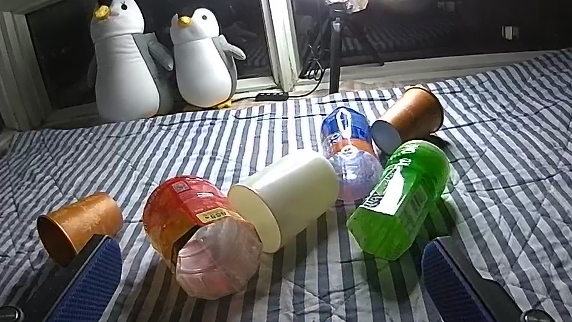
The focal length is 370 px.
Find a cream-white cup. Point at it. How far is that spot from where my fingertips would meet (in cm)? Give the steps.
Where the fingertips would meet: at (272, 233), depth: about 12.9 cm
Cream-white cup: at (280, 199), depth: about 33.1 cm
Ahead = object depth - fingertip depth = 33.1 - 12.9 = 20.2 cm
Right of the fingertips: about 0.8 cm
Down from the fingertips: about 2.5 cm
Total distance = sqrt(ahead^2 + right^2 + down^2) = sqrt(20.2^2 + 0.8^2 + 2.5^2) = 20.4 cm
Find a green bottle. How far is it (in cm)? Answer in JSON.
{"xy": [388, 221], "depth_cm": 29.3}
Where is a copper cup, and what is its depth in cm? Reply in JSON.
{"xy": [64, 229], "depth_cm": 32.9}
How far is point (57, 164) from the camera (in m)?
0.624
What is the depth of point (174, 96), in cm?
79.1
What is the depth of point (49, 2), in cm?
79.7
